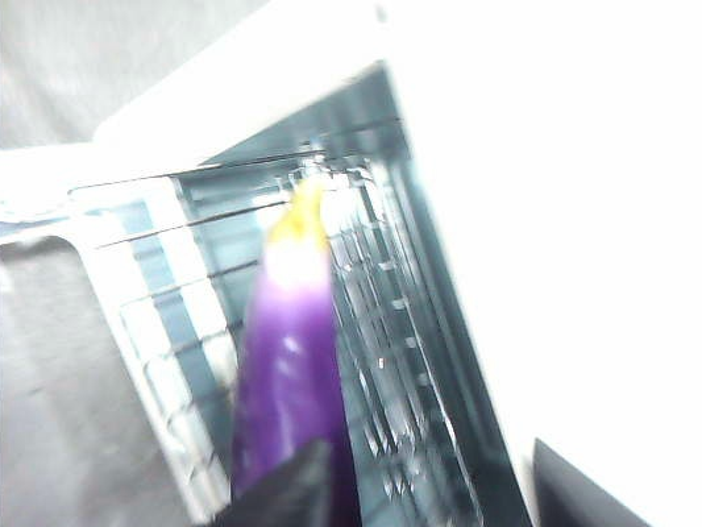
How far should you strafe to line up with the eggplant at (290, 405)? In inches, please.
left by 1.2
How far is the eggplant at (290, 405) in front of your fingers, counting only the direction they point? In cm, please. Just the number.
0.5
